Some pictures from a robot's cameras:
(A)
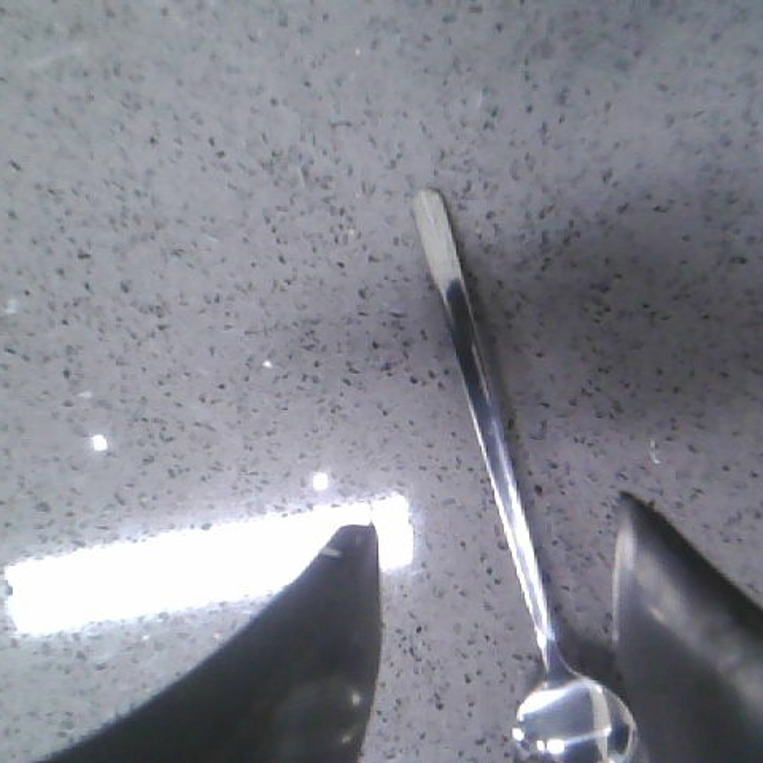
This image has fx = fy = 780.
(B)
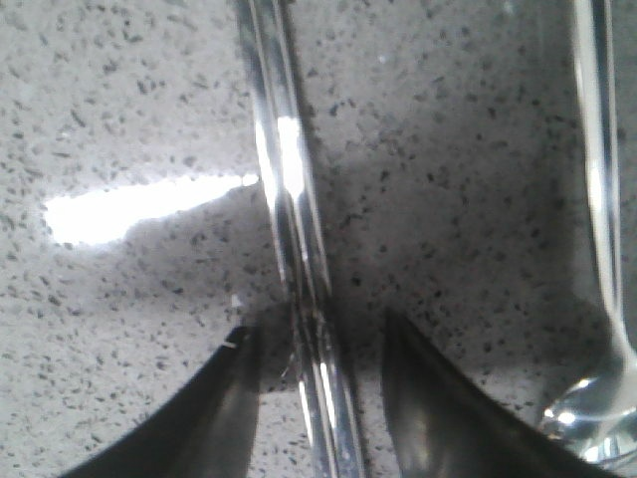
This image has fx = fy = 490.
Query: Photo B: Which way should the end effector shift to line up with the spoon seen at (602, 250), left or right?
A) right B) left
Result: A
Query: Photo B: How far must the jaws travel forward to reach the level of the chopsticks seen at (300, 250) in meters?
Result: 0.009 m
